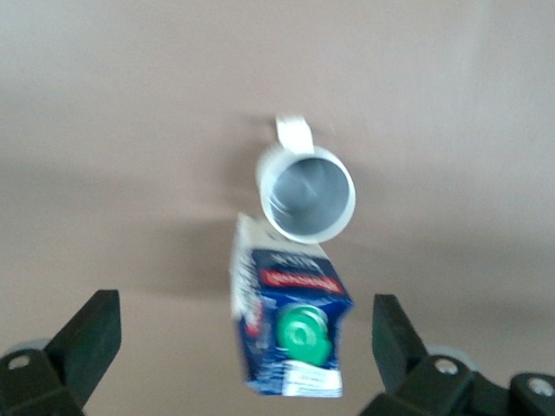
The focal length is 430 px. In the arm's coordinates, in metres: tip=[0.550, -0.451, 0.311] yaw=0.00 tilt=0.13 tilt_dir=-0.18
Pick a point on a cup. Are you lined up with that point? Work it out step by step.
Cup: at (305, 194)
Where the gripper would land: (229, 180)
Error right in the image: about 0.083 m
Error up in the image: about -0.017 m
Image right, in the arm's axes = (cos(yaw), sin(yaw)) = (cos(0.00), sin(0.00)) = (1.000, 0.000)
Image up, in the arm's axes = (-sin(yaw), cos(yaw)) = (0.000, 1.000)
Move = error right * image right + error up * image up = 0.083 * (1.000, 0.000) + (-0.017) * (0.000, 1.000) = (0.083, -0.017) m
New position = tip + move = (0.550, -0.451) + (0.083, -0.017) = (0.633, -0.468) m
Length of the move = sqrt(0.083^2 + (-0.017)^2) = 0.085 m
Lined up (within 0.02 m)? 0.085 >= 0.02, so no
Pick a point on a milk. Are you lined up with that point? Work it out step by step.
Milk: at (293, 326)
Where the gripper would land: (229, 180)
Error right in the image: about 0.037 m
Error up in the image: about -0.070 m
Image right, in the arm's axes = (cos(yaw), sin(yaw)) = (cos(0.00), sin(0.00)) = (1.000, 0.000)
Image up, in the arm's axes = (-sin(yaw), cos(yaw)) = (0.000, 1.000)
Move = error right * image right + error up * image up = 0.037 * (1.000, 0.000) + (-0.070) * (0.000, 1.000) = (0.037, -0.070) m
New position = tip + move = (0.550, -0.451) + (0.037, -0.070) = (0.587, -0.521) m
Length of the move = sqrt(0.037^2 + (-0.070)^2) = 0.079 m
Lined up (within 0.02 m)? 0.079 >= 0.02, so no
